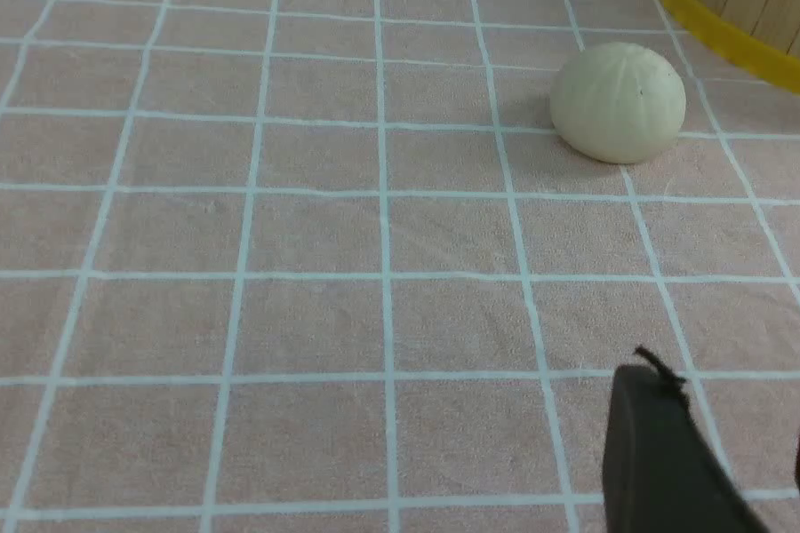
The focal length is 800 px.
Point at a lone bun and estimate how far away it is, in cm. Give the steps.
Position in the image: (619, 102)
Opposite edges: (548, 103), (685, 103)
Span in the image = 685 − 548 = 137 px
True span ≈ 5.1 cm
Distance = focal length × true span / span in the image = 800 × 5.1 / 137 = 29.8 cm
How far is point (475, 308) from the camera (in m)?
0.259
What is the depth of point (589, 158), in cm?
31.8
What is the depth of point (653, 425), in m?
0.097
